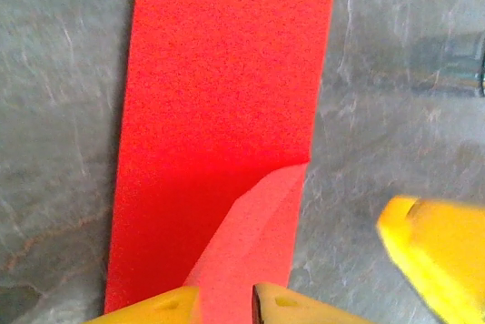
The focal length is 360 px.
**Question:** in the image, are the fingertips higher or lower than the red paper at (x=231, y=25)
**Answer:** lower

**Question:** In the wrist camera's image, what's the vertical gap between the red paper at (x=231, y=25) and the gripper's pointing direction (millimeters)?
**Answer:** up: 63 millimetres

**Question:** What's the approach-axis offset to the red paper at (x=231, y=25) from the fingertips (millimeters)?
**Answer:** 64 millimetres

